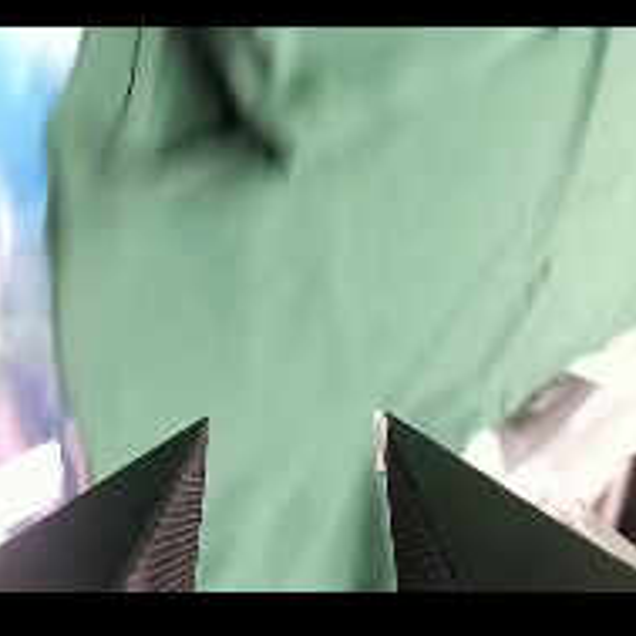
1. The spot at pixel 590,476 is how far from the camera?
72.9 cm
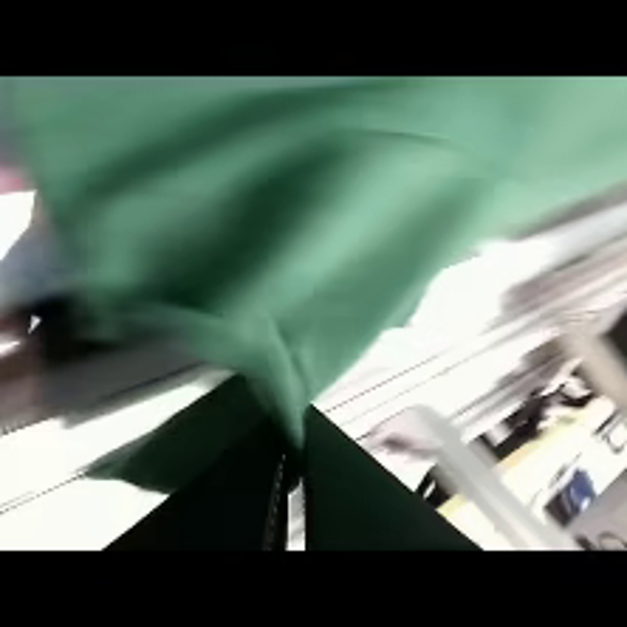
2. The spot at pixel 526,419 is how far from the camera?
72.2 cm
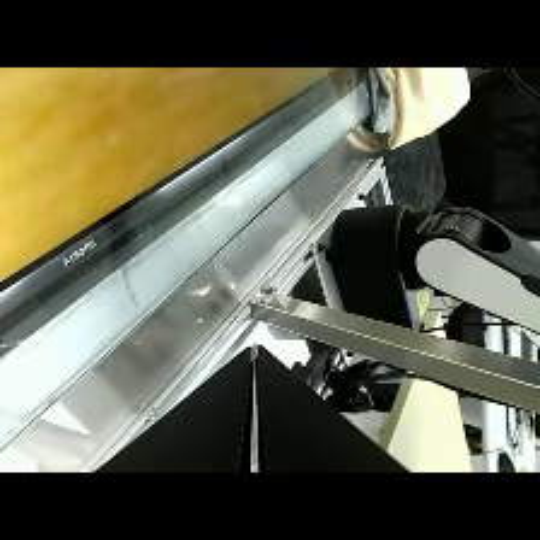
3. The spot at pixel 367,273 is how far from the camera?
58.4 cm
